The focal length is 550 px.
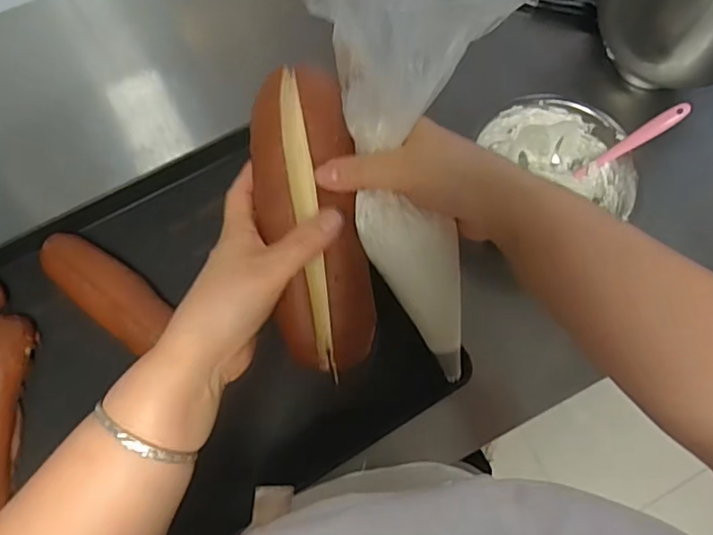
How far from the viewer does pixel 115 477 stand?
0.303 meters

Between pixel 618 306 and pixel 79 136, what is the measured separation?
0.888 metres

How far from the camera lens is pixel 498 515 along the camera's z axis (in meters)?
0.248

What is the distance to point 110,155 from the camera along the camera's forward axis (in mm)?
960

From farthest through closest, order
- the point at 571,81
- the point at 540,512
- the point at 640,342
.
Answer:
the point at 571,81 > the point at 640,342 > the point at 540,512

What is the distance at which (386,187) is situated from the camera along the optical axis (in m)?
0.340

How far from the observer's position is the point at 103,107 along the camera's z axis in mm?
918

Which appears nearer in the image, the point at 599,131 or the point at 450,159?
the point at 450,159

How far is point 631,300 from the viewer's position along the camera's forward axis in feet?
1.044

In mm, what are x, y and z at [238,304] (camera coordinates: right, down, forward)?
(-69, 21, 323)

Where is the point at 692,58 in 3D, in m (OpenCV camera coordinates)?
(0.398, -0.247, 0.638)

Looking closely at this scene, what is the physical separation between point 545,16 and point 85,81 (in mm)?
722

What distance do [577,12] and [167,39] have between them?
25.88 inches

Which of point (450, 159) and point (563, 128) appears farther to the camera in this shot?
point (563, 128)

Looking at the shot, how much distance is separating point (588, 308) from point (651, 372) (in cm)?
5.1

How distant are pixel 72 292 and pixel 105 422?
0.350 m

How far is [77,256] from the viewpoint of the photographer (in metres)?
0.619

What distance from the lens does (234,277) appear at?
1.070 feet

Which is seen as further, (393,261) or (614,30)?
(614,30)

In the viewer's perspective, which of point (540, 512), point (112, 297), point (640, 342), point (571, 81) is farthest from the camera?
point (571, 81)

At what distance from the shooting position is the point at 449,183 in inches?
12.94

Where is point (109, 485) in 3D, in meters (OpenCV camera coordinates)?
(-0.132, 0.116, 0.301)

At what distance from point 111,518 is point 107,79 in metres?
0.799
